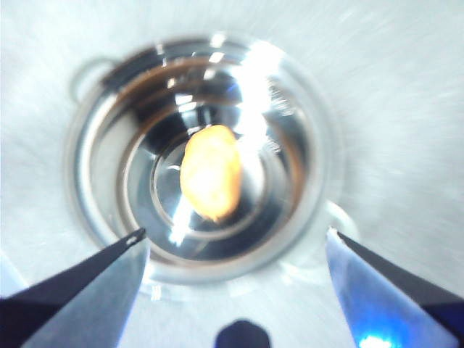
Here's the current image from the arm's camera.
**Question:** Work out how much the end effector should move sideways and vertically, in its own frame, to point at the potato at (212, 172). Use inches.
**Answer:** 0.9in left, then 1.5in down.

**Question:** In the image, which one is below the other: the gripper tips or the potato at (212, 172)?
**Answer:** The gripper tips.

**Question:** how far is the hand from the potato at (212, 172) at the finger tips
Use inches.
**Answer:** Around 7.0in.

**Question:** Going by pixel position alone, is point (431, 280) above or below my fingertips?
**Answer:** Below.

